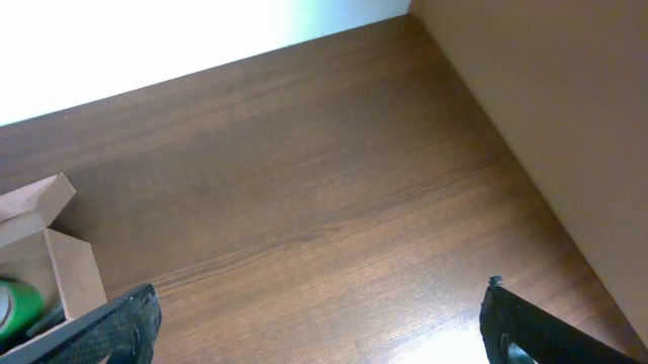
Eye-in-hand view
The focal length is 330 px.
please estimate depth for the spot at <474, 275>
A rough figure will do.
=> Approx. 55 centimeters.
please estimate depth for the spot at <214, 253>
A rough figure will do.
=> Approx. 54 centimeters.
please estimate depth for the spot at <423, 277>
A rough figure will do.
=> Approx. 54 centimeters.
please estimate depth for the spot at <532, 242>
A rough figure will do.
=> Approx. 58 centimeters.
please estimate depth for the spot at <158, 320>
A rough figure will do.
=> Approx. 9 centimeters.
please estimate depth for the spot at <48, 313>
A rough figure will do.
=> Approx. 50 centimeters.
